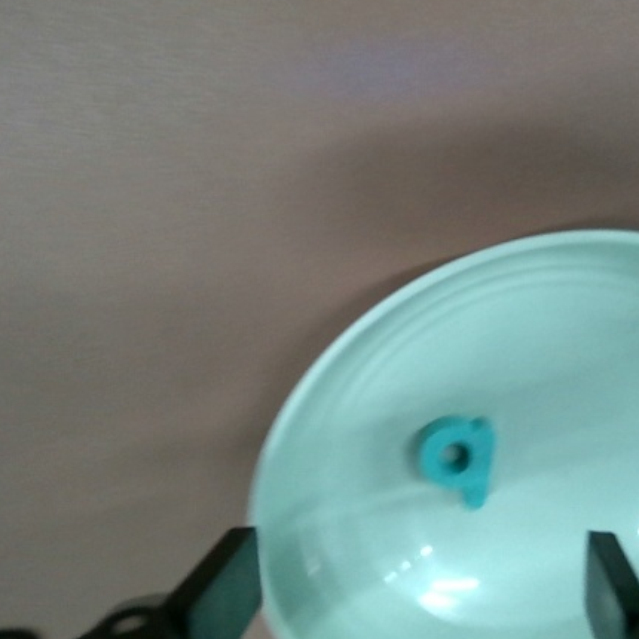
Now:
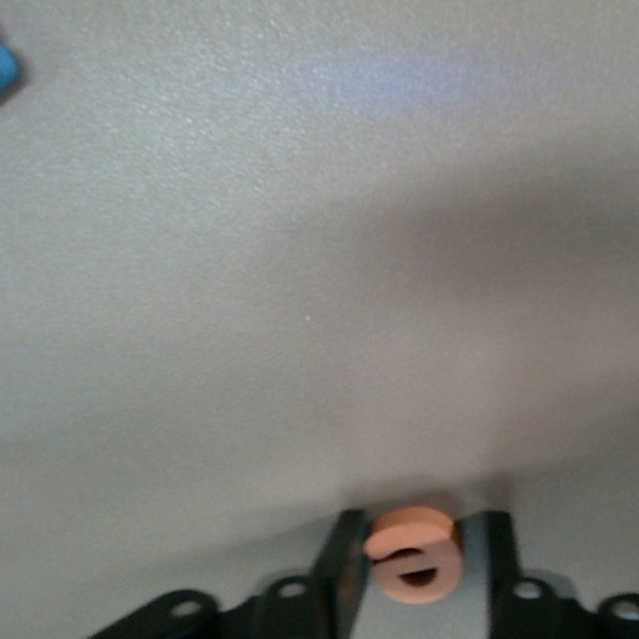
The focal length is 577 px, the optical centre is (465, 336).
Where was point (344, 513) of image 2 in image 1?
on the gripper
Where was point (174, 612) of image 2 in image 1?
on the gripper
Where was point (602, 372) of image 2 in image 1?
out of view
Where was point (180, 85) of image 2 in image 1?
out of view
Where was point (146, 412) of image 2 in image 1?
out of view
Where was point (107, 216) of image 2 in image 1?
out of view
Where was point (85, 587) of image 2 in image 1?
out of view
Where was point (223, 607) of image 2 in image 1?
on the gripper
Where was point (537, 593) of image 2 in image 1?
on the gripper
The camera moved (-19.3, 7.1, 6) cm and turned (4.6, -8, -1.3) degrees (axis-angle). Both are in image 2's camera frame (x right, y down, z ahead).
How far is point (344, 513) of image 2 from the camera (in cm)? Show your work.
Match in image 1: it moves with the camera, so can't triangulate
Depth by eye ≈ 15.4 cm
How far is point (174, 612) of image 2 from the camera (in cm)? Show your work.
Match in image 1: it moves with the camera, so can't triangulate
Depth by eye ≈ 10.7 cm
